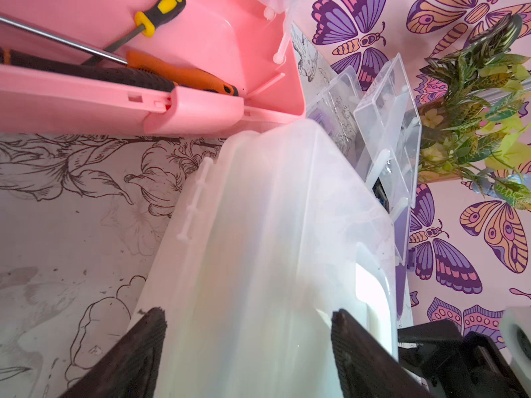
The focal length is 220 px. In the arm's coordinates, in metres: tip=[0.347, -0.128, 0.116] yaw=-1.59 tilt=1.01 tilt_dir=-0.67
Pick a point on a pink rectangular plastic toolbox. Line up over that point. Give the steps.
Pink rectangular plastic toolbox: at (221, 37)
Where the gripper would land: (152, 294)
Gap right in the image ≈ 0.044 m
Gap up in the image ≈ 0.254 m
Image right, in the arm's axes = (cos(yaw), sin(yaw)) = (cos(-1.59), sin(-1.59)) = (-0.019, -1.000)
Image up, in the arm's axes = (-sin(yaw), cos(yaw)) = (1.000, -0.019)
Move = gap right × image right + gap up × image up = 0.044 × (-0.019, -1.000) + 0.254 × (1.000, -0.019) = (0.253, -0.049) m
Target = tip + move = (0.347, -0.128) + (0.253, -0.049) = (0.600, -0.177) m
Distance to move = √(0.253² + (-0.049)²) = 0.258 m
Lined up already (within 0.02 m)? 0.258 ≥ 0.02, so no
